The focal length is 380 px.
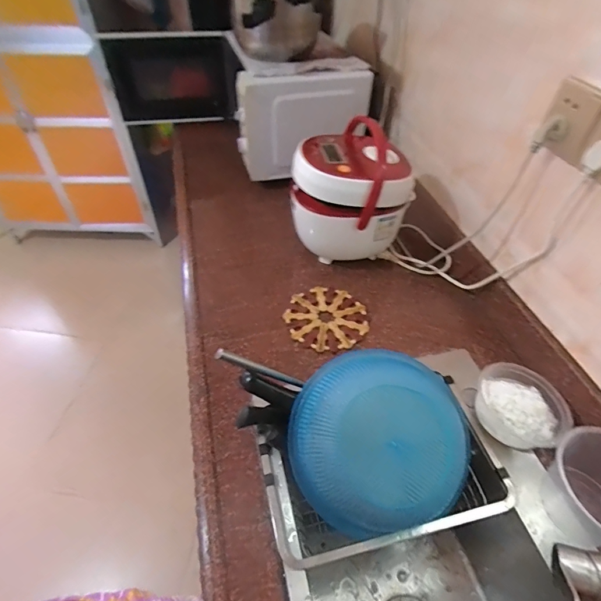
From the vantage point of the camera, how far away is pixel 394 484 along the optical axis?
470 mm

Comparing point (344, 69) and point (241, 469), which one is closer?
point (241, 469)

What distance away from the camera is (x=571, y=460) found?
1.876ft

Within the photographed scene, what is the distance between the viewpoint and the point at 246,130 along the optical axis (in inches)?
36.75

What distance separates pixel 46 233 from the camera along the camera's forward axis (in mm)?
1785

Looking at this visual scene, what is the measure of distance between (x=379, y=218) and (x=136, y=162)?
1395 mm

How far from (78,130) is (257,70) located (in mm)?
925

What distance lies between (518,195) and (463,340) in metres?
0.272

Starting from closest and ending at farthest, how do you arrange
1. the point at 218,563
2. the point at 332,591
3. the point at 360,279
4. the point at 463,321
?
the point at 218,563, the point at 332,591, the point at 463,321, the point at 360,279

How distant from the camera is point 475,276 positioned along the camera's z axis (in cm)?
78.5

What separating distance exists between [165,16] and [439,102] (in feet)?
4.803

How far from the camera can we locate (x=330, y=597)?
0.606m

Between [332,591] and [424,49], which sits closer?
[332,591]

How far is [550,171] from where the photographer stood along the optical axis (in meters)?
0.586

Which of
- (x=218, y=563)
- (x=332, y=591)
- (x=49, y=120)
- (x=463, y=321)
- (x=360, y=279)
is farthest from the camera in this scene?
(x=49, y=120)

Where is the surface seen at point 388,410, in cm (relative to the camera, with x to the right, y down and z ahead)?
(10.9, 13.7, 47.5)

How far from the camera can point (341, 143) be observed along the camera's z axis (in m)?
0.799

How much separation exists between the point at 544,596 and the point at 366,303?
543 millimetres

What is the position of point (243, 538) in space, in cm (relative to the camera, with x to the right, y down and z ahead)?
(-7.4, 30.9, 49.6)

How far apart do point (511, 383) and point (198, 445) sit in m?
0.478

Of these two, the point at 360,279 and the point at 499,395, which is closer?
the point at 499,395

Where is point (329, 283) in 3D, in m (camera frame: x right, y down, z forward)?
(0.063, -0.037, 0.819)

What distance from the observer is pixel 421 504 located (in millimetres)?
470
